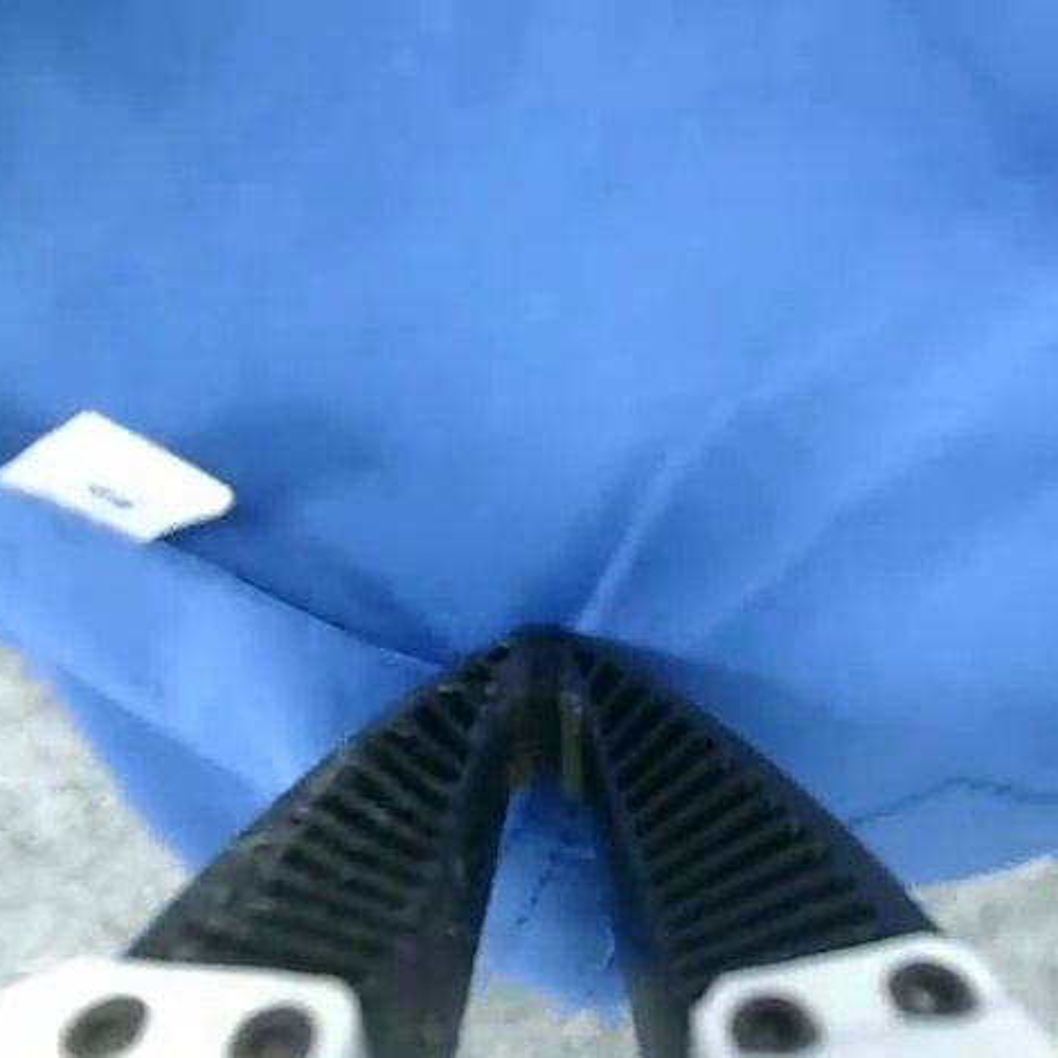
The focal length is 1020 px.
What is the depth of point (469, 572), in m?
0.132
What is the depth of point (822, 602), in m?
0.128
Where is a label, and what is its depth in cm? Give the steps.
Position in the image: (111, 478)
Endpoints: (32, 443), (216, 517)
Span in pixels = sqrt((216 - 32)**2 + (517 - 443)**2) = 198 px
Real span ~ 2.3 cm
Depth = focal length * real span / span in pixels = 1020 * 2.3 / 198 = 11.8 cm
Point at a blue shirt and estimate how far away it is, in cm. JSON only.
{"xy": [813, 291], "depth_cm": 11.6}
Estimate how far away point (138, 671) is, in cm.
13.4
